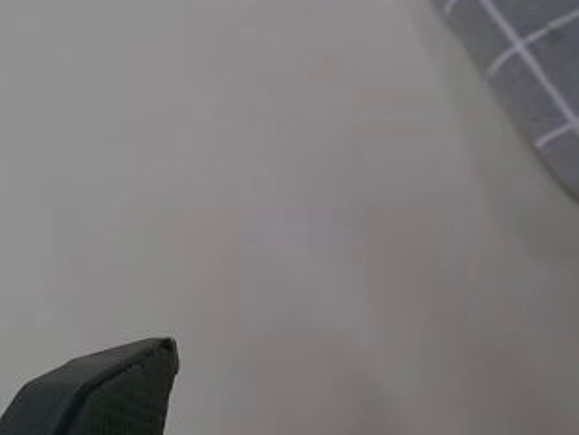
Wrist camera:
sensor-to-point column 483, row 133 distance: 19.9 cm
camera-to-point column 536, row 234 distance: 17.3 cm
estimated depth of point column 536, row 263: 16.8 cm
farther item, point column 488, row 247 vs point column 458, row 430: Point column 488, row 247
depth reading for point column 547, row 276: 16.5 cm
